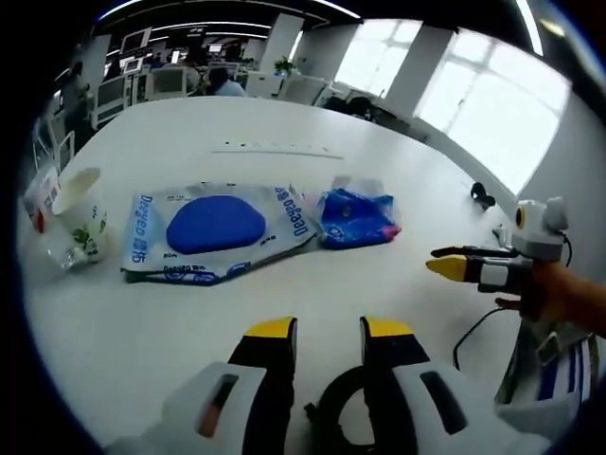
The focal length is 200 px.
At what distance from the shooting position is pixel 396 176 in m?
0.499

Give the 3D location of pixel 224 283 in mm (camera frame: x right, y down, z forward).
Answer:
(-89, 46, 167)

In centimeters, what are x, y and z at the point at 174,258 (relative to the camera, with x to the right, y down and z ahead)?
(-13.8, 2.3, 15.2)

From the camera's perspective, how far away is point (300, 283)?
195mm

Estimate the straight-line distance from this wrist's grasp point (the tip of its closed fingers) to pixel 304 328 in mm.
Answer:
53

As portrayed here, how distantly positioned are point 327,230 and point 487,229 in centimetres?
68.4

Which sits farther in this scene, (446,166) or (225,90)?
(225,90)

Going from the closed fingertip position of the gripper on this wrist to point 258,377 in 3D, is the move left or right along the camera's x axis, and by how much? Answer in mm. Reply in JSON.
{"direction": "left", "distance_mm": 20}

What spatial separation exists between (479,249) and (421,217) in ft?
0.635

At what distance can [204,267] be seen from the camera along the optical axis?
162 mm

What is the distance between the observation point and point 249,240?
7.79 inches

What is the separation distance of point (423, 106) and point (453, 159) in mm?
908

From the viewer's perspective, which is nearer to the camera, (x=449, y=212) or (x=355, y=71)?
(x=449, y=212)

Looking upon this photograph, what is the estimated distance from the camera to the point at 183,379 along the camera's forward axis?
95 mm

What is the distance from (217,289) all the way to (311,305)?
8.9cm

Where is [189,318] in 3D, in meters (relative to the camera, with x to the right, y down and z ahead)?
(-0.111, 0.071, 0.132)

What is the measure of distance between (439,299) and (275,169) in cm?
33.3

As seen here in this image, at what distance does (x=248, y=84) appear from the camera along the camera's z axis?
2124 millimetres

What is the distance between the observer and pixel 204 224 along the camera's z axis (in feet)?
0.608

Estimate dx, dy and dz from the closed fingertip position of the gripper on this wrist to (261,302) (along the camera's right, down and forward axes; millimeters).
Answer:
(-51, 11, 44)

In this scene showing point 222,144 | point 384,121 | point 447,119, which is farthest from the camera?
point 384,121

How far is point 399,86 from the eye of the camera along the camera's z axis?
227.4 cm

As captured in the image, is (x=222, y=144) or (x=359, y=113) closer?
(x=222, y=144)

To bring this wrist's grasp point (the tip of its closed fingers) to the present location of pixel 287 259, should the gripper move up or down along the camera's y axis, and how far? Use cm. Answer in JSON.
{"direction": "up", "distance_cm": 2.4}

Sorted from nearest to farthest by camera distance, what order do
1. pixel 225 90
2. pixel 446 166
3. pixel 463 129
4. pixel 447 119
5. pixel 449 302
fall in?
pixel 449 302, pixel 446 166, pixel 225 90, pixel 463 129, pixel 447 119

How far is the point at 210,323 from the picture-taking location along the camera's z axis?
0.137m

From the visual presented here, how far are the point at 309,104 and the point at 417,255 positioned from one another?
1.813 m
